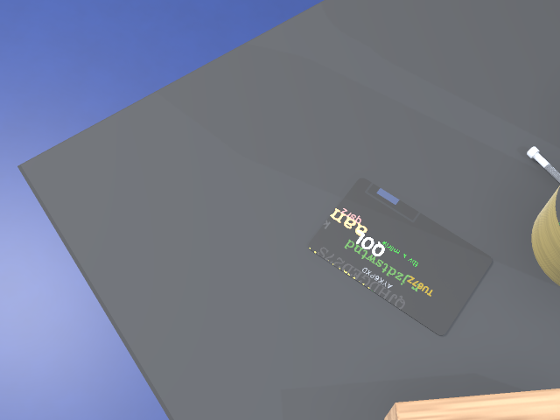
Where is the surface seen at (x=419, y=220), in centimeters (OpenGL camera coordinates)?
(7.7, -0.6, -41.1)

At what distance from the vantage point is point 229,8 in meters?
1.36

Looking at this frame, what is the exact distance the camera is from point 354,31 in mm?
469

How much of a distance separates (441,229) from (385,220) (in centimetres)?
3.1

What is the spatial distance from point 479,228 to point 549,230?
0.04 m

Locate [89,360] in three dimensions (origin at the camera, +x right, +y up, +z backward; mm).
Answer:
(-276, -218, -1080)

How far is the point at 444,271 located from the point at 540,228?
55 mm

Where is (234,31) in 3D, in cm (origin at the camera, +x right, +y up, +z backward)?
(-8.2, 32.0, -133.6)

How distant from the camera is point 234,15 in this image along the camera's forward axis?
1.35m

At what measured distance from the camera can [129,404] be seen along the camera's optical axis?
1052 mm

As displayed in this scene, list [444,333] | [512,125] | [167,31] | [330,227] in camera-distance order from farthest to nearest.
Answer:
[167,31] → [512,125] → [330,227] → [444,333]

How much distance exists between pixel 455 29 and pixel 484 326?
0.19 metres

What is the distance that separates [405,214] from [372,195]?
0.02 m

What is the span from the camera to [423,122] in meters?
0.44

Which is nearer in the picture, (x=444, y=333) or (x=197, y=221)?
(x=444, y=333)

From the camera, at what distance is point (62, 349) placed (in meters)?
1.09

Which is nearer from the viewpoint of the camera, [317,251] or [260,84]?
[317,251]

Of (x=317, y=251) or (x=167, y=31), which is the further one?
(x=167, y=31)

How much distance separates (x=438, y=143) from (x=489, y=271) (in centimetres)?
8.2

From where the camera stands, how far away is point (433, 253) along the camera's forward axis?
0.40 metres

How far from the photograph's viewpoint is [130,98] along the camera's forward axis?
127.5 cm

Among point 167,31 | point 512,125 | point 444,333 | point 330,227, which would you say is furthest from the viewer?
point 167,31

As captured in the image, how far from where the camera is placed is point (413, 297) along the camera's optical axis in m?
0.39
